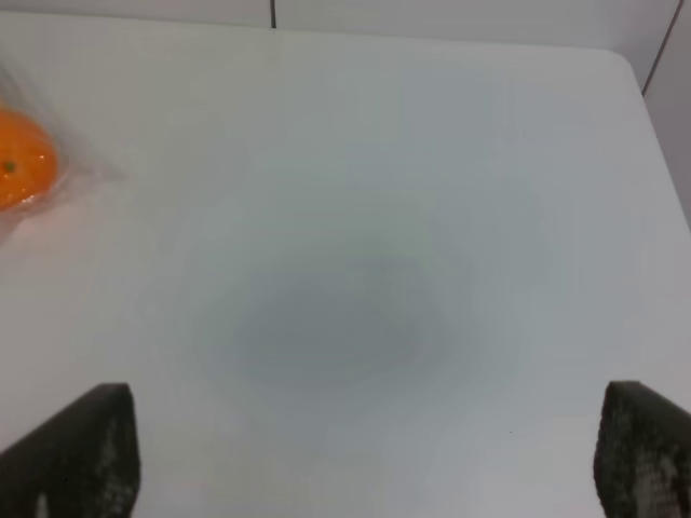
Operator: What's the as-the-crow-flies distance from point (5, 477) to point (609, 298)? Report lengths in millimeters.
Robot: 457
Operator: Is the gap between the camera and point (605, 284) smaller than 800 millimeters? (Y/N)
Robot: Y
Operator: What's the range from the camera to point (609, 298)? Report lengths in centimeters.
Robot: 47.9
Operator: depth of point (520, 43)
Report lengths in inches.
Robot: 27.3
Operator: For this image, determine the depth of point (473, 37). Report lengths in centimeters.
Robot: 69.0
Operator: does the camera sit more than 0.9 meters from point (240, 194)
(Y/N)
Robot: N
